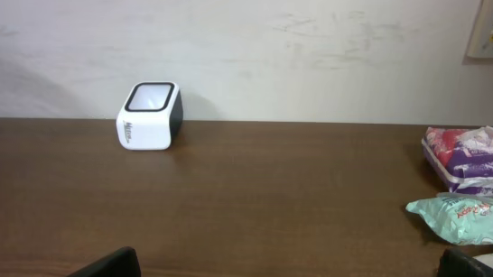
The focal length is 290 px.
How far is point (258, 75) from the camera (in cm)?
59.1
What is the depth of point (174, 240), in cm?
33.4
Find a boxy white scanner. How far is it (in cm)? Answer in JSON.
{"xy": [149, 118], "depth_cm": 49.5}
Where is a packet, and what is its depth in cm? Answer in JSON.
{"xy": [472, 220], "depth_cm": 31.1}
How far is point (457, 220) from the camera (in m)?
0.310
